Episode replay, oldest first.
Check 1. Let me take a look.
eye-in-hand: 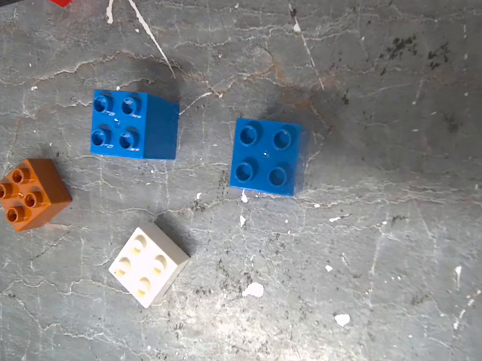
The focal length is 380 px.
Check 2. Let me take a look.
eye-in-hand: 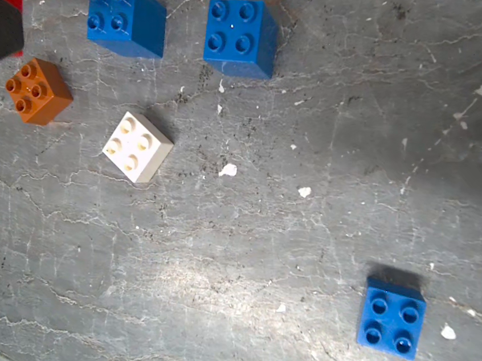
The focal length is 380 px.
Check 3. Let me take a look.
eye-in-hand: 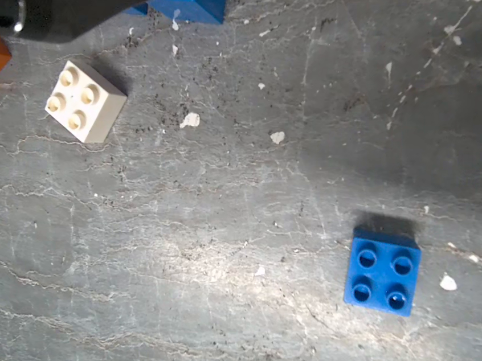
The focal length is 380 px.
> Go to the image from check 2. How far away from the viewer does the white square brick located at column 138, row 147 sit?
About 24.5cm
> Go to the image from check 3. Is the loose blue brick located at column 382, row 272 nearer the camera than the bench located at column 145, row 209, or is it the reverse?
The loose blue brick
